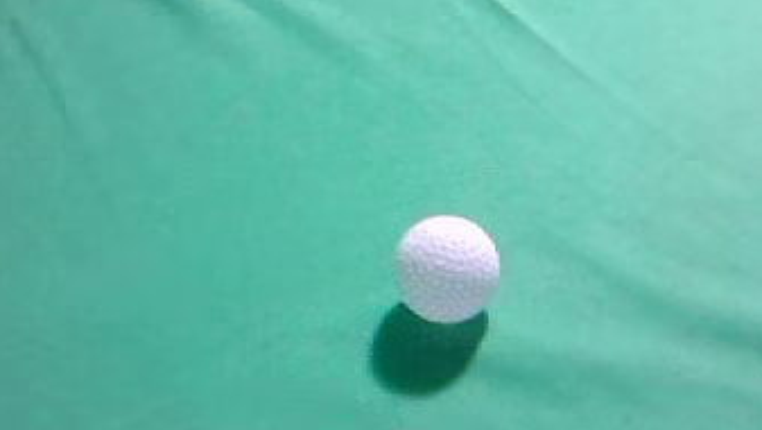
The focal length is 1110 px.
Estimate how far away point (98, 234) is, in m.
0.497
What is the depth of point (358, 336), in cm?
43.1
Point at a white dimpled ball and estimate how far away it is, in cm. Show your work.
Location: (448, 263)
Edges: (448, 216), (448, 322)
Size in the image = 322 - 216 = 106 px
Actual size ≈ 3.9 cm
Depth = focal length · actual size / size in the image = 1110 · 3.9 / 106 = 40.8 cm
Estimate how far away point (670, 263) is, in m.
0.434
